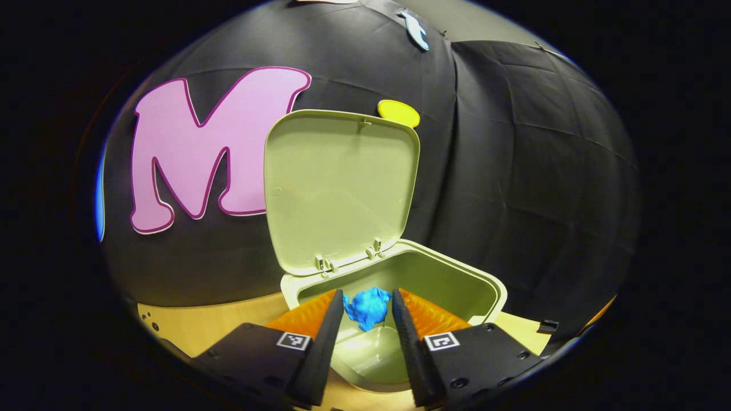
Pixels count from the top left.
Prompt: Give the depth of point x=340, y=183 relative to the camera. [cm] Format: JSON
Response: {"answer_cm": 19.0}

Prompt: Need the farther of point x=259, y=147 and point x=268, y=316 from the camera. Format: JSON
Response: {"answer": "point x=268, y=316"}

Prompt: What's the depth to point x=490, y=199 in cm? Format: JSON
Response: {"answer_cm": 66.5}

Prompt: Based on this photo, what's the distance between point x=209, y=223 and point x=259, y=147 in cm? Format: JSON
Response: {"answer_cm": 17.6}

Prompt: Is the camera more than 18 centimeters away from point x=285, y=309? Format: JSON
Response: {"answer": true}

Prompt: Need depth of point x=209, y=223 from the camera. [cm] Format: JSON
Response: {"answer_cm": 23.6}

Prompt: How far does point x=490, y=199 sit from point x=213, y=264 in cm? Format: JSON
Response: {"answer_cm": 96.1}

